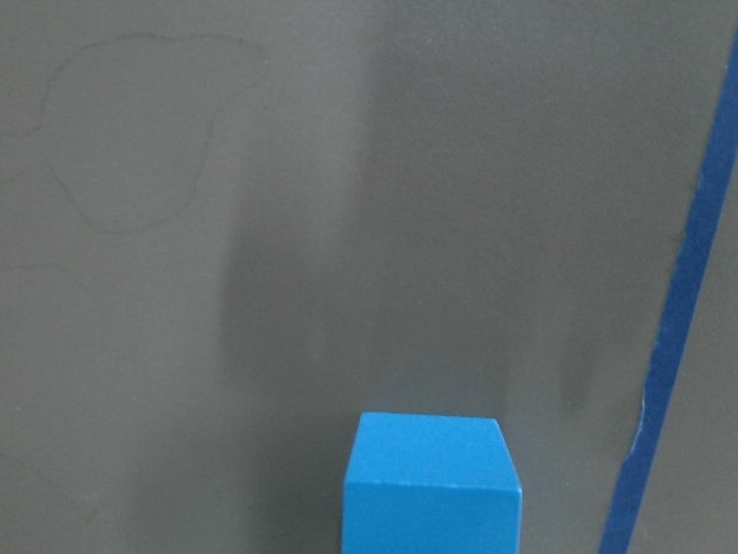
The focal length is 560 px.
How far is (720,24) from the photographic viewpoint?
17.6cm

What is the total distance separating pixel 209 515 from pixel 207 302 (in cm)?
8.3

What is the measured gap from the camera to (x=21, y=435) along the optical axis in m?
0.22

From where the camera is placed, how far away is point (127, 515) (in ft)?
0.71

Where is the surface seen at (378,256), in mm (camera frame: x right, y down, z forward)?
(3, -7, 196)

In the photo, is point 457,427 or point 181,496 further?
point 181,496

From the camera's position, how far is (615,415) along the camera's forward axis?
197mm

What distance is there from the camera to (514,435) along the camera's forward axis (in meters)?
0.20

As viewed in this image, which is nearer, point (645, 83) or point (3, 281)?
point (645, 83)

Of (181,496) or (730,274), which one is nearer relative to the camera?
(730,274)

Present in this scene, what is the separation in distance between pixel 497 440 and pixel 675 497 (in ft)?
0.25

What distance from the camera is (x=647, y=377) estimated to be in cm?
19.4

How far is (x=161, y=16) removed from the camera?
7.49 inches

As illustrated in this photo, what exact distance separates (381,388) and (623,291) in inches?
3.56

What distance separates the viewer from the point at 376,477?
154mm

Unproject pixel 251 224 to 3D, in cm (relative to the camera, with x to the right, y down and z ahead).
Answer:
(-4.1, -1.8, 19.8)

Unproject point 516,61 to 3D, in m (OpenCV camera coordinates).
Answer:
(0.049, -0.071, 0.183)

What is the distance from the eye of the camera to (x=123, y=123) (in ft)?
0.64

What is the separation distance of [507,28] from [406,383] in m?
0.12

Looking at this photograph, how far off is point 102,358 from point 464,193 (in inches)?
5.73

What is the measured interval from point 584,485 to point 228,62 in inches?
7.66
